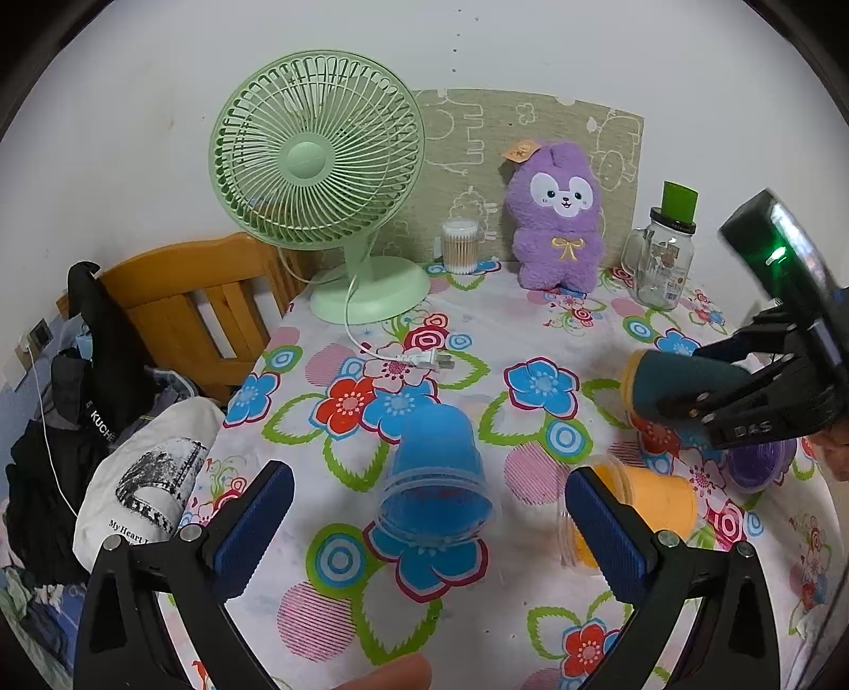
To swap the green fan and the purple plush toy, which way should someone at the camera slide the green fan, left or right?
Options: left | right

right

If the purple plush toy were pushed to the right in the image, would it end up nearer the photo's centre?
Options: no | yes

no

If the cotton-swab jar is handed over to where the green fan sits, which way does it travel in the image, right or left?
Options: left | right

left

Which of the purple plush toy or the cotton-swab jar would be the wrong answer to 'which is bigger in real life?'
Options: the purple plush toy | the cotton-swab jar

the cotton-swab jar

Were both items moved onto the same ray from the camera without changing their distances, which would be the occluded one, the cotton-swab jar or the green fan?
Options: the green fan | the cotton-swab jar

the cotton-swab jar

